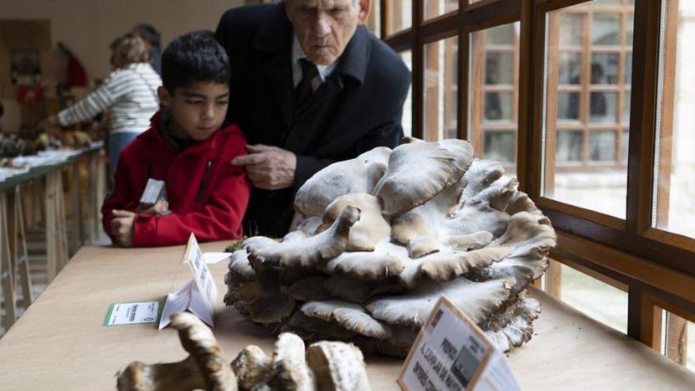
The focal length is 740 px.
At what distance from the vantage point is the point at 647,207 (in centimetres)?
108

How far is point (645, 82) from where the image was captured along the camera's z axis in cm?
107

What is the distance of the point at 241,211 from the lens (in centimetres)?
184

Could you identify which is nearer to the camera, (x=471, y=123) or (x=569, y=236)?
(x=569, y=236)

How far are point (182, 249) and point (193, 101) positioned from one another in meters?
0.37

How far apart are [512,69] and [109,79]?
3.86 m

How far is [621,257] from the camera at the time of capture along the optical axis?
1111 mm

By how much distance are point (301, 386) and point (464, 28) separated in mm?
1355

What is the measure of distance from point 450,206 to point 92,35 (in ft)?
28.1

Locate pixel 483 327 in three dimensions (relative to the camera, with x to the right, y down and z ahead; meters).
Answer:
(0.17, 0.16, 0.92)

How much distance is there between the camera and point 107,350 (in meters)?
1.01

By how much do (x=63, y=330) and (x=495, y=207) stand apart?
2.17 feet

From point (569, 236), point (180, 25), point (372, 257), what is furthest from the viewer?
point (180, 25)

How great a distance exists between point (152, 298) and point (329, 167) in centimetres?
42

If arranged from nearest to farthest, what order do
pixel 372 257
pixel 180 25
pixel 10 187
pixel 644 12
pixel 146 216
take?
pixel 372 257
pixel 644 12
pixel 146 216
pixel 10 187
pixel 180 25

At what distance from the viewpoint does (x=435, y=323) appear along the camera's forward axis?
757mm

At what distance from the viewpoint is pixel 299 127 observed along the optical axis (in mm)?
1980

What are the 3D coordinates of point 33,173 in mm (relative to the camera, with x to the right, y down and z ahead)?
(-1588, -110, 3772)

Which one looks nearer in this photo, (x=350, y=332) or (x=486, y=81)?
(x=350, y=332)

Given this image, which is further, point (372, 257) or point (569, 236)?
point (569, 236)

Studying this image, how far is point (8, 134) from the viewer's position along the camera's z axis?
5.50 m

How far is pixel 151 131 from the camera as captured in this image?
1949mm

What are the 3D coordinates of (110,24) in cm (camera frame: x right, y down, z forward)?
(-280, -201, 879)
